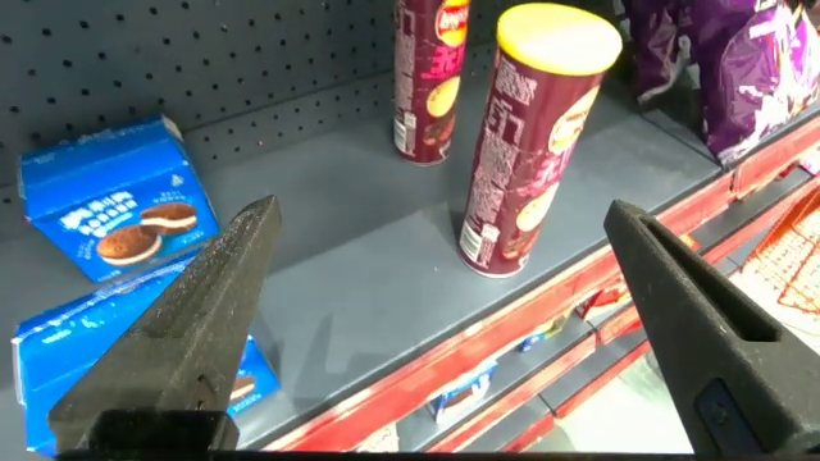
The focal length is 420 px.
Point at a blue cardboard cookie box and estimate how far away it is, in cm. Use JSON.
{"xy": [60, 341], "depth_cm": 22.3}
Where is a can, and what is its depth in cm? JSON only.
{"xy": [431, 19], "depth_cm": 34.7}
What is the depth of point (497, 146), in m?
0.275
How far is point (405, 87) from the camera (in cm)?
40.7
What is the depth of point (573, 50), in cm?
22.1
